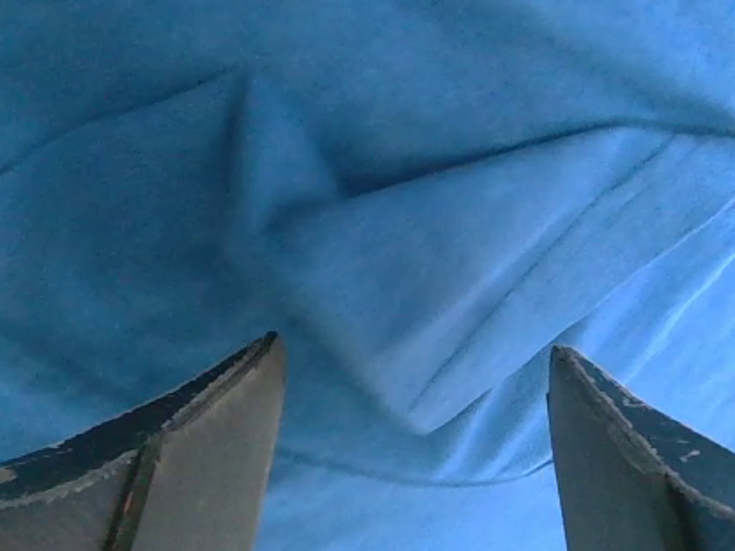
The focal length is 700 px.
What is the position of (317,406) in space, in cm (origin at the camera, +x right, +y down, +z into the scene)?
(-1.3, 3.4, 18.3)

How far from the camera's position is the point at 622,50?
0.549 feet

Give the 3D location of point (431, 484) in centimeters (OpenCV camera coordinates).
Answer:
(2.1, 6.6, 21.9)

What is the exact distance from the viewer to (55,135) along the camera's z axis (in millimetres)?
129

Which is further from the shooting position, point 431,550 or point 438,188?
point 431,550

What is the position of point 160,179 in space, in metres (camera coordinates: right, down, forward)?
(-0.040, -0.019, 0.139)

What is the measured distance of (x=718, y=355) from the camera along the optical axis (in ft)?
0.879

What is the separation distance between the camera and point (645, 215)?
0.670 feet

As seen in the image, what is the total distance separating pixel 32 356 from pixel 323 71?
81mm

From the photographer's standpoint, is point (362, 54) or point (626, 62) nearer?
point (362, 54)

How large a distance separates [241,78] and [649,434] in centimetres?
9.7

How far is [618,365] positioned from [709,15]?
0.117 metres

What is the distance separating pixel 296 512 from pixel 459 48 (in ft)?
0.438

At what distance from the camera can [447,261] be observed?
0.600 feet

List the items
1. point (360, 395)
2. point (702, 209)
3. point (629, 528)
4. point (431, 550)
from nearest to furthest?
point (629, 528) < point (360, 395) < point (702, 209) < point (431, 550)

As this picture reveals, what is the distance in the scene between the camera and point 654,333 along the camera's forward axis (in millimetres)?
236

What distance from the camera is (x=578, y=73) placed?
6.56 inches

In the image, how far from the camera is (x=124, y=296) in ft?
0.477

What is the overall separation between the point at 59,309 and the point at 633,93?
0.145 m

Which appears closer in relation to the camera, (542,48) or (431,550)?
(542,48)

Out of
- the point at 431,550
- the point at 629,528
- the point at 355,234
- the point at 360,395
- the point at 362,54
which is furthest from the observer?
the point at 431,550

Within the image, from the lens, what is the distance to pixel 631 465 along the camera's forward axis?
0.270 ft

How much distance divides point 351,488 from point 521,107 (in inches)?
4.65
